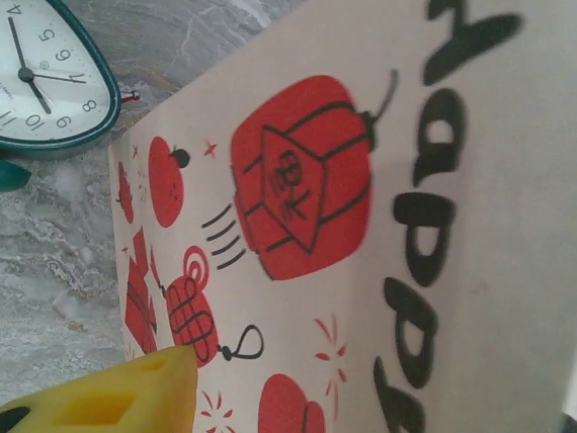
I need to center on the teal clock located at (23, 65). Shift left or right? Answer: Left, judging by the image.
the depth at the teal clock located at (23, 65)? Answer: Approximately 7.5 in.
For the tool to point directly at the teal clock located at (23, 65), does it move up or down in the camera picture? Answer: That's a move up.
